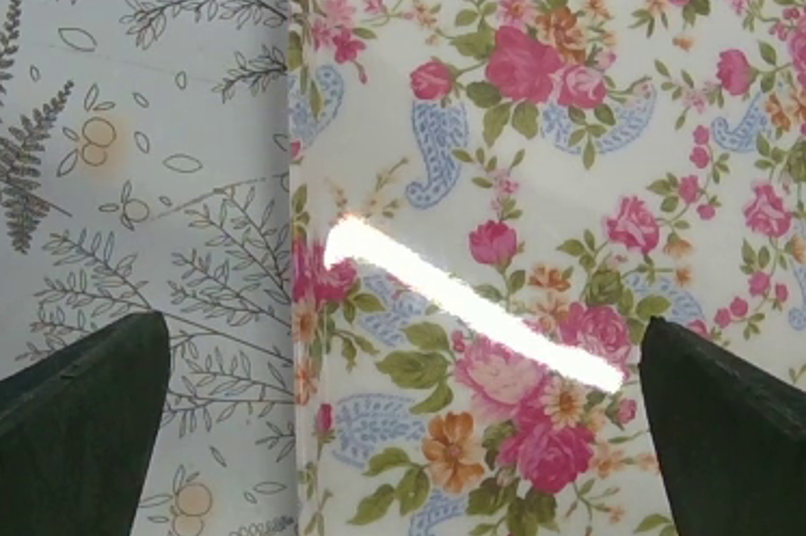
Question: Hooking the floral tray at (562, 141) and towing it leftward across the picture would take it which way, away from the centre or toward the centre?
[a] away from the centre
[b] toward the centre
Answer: [b] toward the centre

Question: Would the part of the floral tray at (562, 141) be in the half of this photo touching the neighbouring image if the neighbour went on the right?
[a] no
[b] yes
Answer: [b] yes

